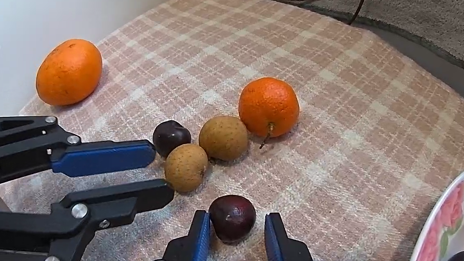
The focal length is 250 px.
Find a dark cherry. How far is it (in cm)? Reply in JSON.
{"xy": [231, 212], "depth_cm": 11.7}
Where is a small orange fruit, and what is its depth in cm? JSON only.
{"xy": [69, 73], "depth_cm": 18.1}
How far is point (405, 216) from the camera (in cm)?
11.5
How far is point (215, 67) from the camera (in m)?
0.202
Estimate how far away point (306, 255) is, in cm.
8.6
